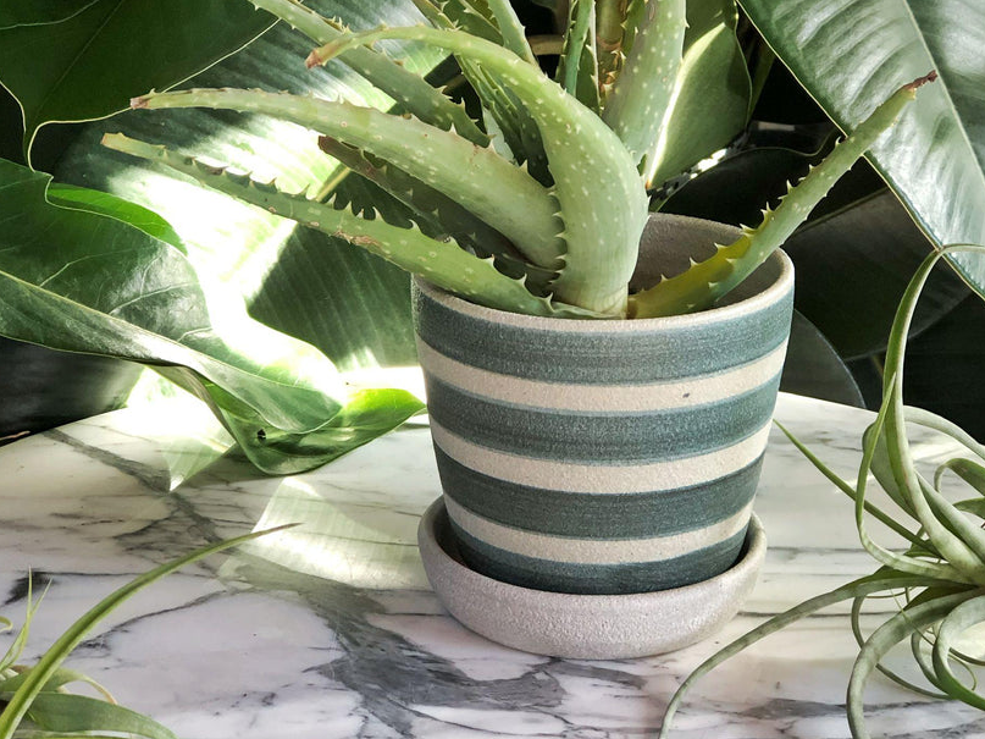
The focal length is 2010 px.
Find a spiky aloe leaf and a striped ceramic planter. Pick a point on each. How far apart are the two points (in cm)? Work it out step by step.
Spiky aloe leaf: pixel (360, 232), depth ≈ 65.4 cm
Striped ceramic planter: pixel (604, 426), depth ≈ 65.6 cm
Gap in the image plane ≈ 10.2 cm
Depth gap = 65.6 − 65.4 = 0.2 cm
Distance = √(gap in the image plane² + depth gap²) = √(10.2² + 0.2²) = 10.2 cm
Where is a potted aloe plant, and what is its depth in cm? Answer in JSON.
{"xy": [548, 251], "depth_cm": 67.9}
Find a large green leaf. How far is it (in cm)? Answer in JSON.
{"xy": [288, 155], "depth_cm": 90.7}
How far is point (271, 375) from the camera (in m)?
0.765
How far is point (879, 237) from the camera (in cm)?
112.6
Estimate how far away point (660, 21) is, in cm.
65.1
